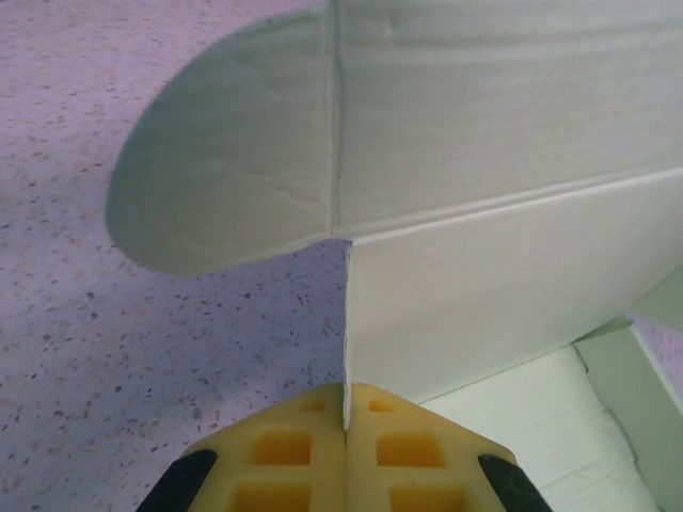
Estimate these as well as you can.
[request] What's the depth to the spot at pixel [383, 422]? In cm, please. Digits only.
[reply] 7.2
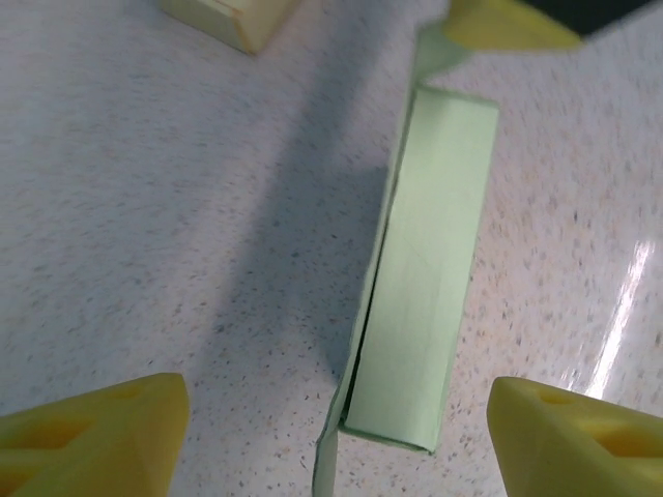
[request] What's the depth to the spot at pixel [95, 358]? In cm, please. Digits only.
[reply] 28.4
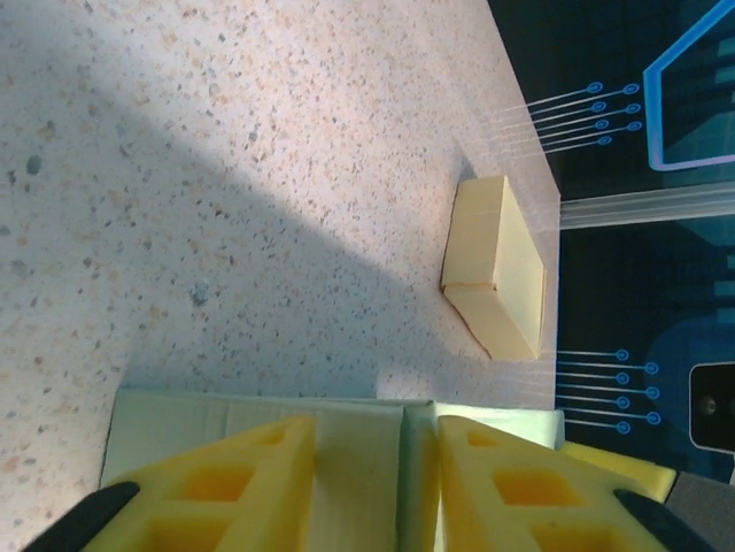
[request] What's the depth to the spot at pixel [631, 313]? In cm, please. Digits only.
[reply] 71.7
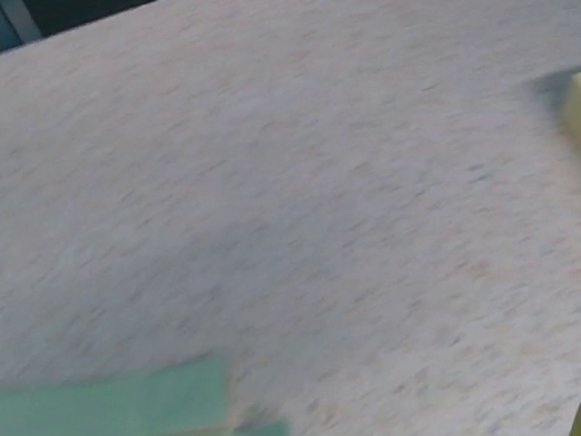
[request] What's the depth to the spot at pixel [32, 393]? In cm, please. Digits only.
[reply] 30.9
